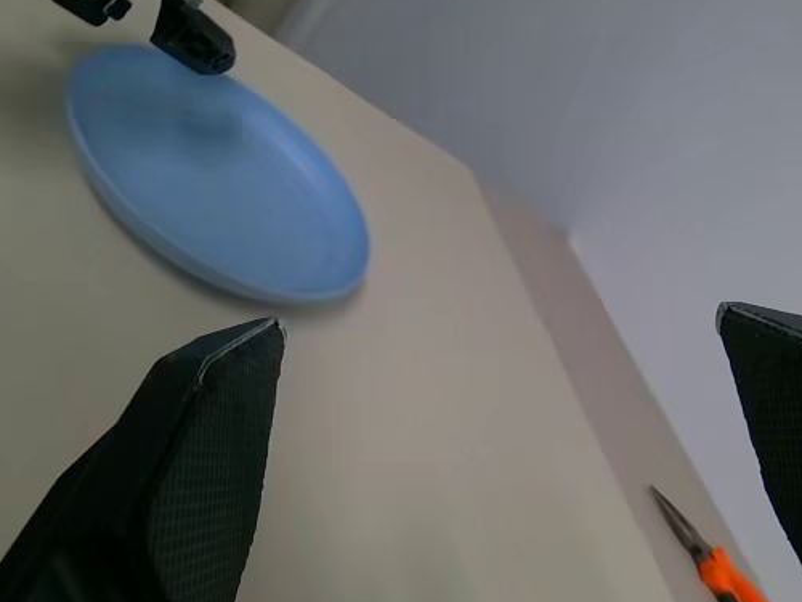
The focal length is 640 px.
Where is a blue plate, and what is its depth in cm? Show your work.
Location: (210, 177)
Edge pixels: (71, 83), (362, 277)
Size in pixels = √((362 − 71)² + (277 − 83)²) = 350 px
True size ≈ 18.6 cm
Distance = focal length × true size / size in pixels = 640 × 18.6 / 350 = 34.0 cm
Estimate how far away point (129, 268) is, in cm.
28.2
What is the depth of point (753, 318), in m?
0.091
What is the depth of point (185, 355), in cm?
7.7
